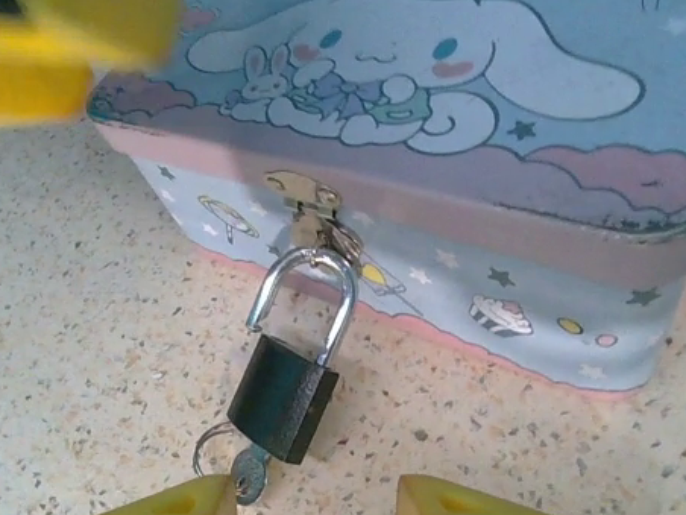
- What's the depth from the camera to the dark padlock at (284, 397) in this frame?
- Roughly 16.2 centimeters.
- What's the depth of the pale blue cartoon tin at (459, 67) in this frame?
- Roughly 14.6 centimeters.
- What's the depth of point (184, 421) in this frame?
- Roughly 19.1 centimeters.
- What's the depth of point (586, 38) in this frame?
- Roughly 14.0 centimeters.
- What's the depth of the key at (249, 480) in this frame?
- Roughly 17.0 centimeters.
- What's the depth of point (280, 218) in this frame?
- Roughly 17.2 centimeters.
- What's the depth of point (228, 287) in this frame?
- Roughly 22.2 centimeters.
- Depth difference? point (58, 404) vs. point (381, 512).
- Roughly 5.0 centimeters.
